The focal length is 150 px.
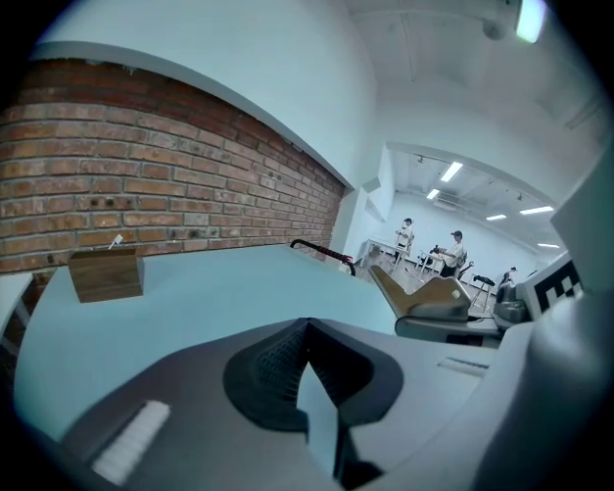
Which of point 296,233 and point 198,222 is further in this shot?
point 296,233

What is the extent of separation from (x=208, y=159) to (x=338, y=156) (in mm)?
894

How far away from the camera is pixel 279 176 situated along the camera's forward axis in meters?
0.806

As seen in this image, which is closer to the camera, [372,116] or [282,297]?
[282,297]

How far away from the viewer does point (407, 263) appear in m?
4.903

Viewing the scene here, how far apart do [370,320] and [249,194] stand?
0.749m

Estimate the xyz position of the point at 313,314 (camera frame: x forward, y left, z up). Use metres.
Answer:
(0.403, -0.020, -0.198)

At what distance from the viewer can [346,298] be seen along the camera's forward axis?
1.728 feet

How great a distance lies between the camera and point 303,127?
2.076ft

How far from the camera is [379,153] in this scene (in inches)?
53.36

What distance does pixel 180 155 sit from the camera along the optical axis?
0.377 meters

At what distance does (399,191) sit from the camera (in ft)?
16.635

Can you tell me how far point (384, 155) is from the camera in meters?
1.427

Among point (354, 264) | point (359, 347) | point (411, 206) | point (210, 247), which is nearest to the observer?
point (359, 347)

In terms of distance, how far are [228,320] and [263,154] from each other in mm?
740

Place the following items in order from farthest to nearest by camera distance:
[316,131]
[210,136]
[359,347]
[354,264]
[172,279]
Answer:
[354,264] → [316,131] → [210,136] → [172,279] → [359,347]

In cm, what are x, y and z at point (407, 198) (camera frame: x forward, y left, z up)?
(494.5, -390.9, 181.7)

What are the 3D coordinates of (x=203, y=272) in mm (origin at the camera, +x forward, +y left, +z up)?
(434, 351, -94)

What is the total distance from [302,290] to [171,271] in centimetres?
44.8

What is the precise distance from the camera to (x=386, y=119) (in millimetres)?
1309

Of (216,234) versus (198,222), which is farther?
(216,234)

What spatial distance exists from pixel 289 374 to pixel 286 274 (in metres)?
0.527

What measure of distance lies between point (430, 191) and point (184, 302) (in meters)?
6.442
